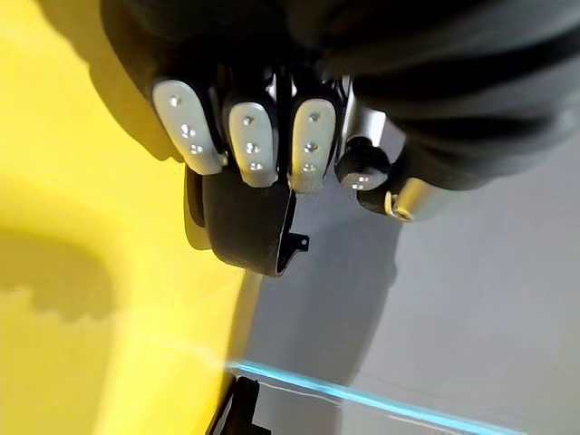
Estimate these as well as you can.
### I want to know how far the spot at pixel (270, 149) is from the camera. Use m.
It's roughly 0.088m from the lens.

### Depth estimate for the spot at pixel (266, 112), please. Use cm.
Maybe 7.8cm.

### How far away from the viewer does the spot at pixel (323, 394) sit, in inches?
About 28.3in from the camera.

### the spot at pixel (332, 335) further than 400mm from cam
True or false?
True

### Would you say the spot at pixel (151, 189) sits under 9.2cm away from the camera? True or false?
False

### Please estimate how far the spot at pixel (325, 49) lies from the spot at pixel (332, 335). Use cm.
They're about 73.5cm apart.

